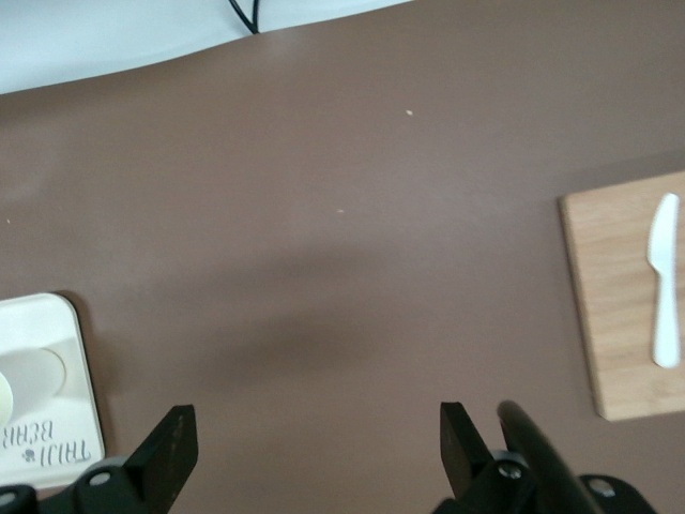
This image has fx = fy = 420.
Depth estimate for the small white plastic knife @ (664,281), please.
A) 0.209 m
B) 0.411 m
B)
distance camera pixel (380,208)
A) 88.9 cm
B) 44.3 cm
B)
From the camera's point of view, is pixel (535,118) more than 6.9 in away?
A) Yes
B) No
A)
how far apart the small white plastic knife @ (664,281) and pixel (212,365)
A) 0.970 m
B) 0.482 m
B)
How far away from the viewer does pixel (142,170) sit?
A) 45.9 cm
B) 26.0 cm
A)
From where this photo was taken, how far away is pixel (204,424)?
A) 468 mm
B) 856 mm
A)
